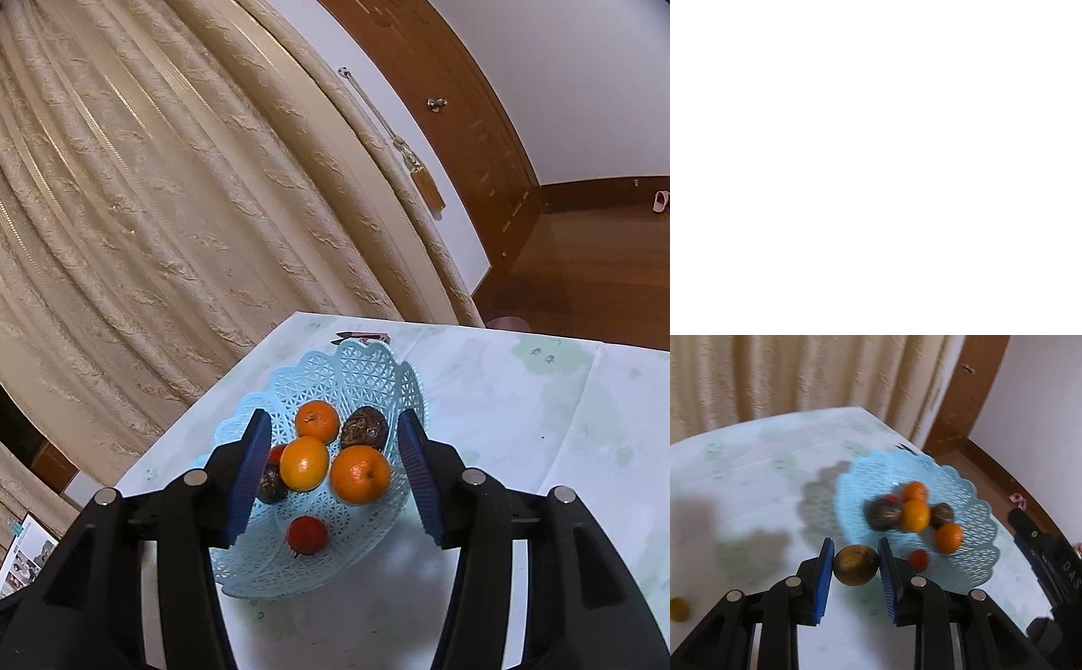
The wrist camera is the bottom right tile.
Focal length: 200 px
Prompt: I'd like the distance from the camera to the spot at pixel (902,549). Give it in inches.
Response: 9.4 in

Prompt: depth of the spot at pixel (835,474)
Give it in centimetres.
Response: 30.0 cm

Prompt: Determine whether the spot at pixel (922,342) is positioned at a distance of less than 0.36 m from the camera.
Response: no

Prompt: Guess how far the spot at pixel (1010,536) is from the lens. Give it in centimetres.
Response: 31.5 cm

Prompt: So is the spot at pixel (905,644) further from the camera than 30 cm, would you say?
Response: no

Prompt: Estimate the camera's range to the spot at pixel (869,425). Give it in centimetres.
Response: 43.7 cm

